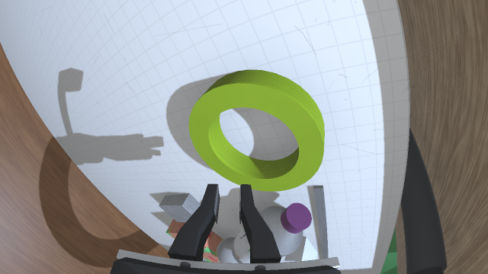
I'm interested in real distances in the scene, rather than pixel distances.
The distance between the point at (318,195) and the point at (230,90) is 149 mm.
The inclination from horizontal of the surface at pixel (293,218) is 90 deg.
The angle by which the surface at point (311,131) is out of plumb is 90 deg.
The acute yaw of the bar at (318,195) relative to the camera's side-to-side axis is 70 deg.
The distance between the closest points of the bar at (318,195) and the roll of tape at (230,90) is 29 mm.
